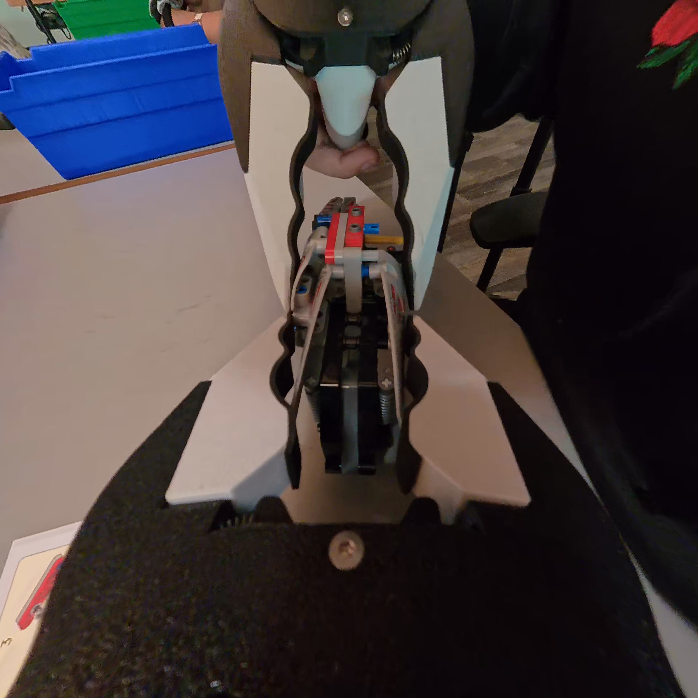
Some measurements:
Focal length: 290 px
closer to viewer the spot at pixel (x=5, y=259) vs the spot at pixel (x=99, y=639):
spot at pixel (x=99, y=639)
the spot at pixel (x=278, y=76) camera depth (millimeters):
119
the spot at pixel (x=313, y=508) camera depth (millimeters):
153
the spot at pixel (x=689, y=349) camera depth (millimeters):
117
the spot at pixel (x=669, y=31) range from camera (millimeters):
109
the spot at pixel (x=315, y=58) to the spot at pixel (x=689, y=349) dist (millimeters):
192
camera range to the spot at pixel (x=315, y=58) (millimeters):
120
